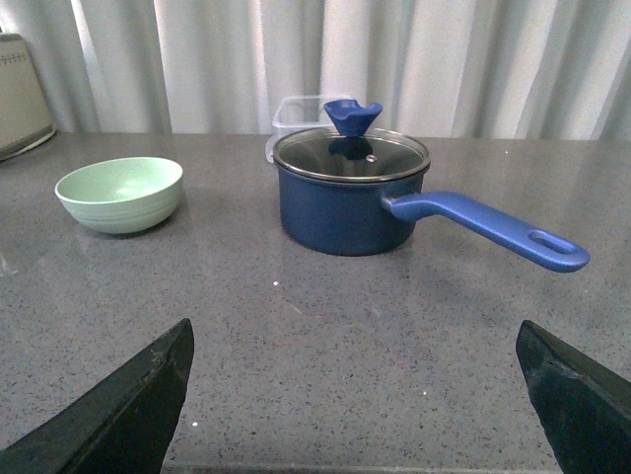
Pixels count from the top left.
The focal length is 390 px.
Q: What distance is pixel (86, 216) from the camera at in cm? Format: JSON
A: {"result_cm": 40.8}
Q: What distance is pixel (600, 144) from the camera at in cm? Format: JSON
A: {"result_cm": 75.4}
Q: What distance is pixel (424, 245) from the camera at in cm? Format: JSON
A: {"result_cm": 43.1}
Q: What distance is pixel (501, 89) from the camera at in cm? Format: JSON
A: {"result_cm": 75.6}
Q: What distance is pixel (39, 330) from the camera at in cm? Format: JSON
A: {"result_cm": 31.8}
